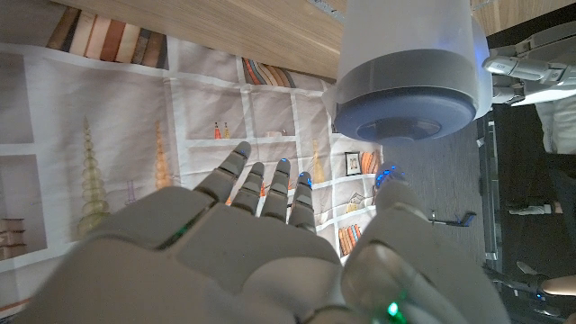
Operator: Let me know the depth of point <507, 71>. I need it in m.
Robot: ~0.245 m
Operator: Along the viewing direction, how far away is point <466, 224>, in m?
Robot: ~1.503 m
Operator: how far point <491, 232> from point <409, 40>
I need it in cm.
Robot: ~192.0 cm
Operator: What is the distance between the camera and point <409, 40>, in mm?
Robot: ~170 mm
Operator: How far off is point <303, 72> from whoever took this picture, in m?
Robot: ~0.735 m
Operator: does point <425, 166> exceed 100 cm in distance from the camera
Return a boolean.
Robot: true
